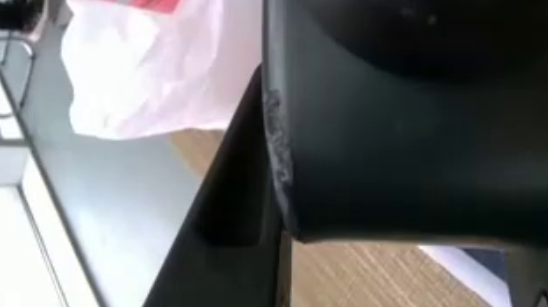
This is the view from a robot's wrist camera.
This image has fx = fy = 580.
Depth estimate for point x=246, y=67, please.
22.6 centimetres

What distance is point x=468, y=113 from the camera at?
6.5 centimetres

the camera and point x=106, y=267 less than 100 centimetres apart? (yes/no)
no

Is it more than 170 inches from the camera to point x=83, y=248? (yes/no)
no

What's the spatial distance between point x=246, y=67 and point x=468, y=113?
16.7 centimetres

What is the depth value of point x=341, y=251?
26.4 centimetres

